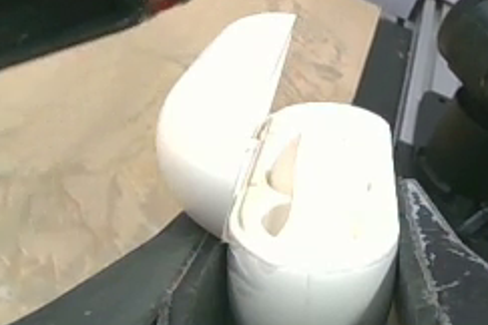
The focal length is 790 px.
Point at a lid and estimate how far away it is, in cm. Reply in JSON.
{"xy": [213, 115], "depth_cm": 11.6}
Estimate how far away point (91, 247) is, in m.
0.380
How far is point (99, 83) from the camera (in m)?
0.484
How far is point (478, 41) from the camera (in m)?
0.447
